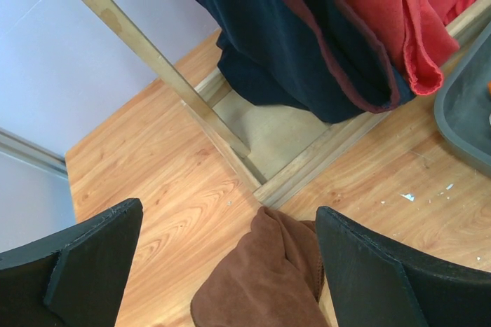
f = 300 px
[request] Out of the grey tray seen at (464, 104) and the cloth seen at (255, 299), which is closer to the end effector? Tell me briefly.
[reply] the cloth
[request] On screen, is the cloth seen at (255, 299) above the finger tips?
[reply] no
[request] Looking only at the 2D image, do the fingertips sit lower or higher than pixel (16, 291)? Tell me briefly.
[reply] In the 2D image, the fingertips appear higher than pixel (16, 291).
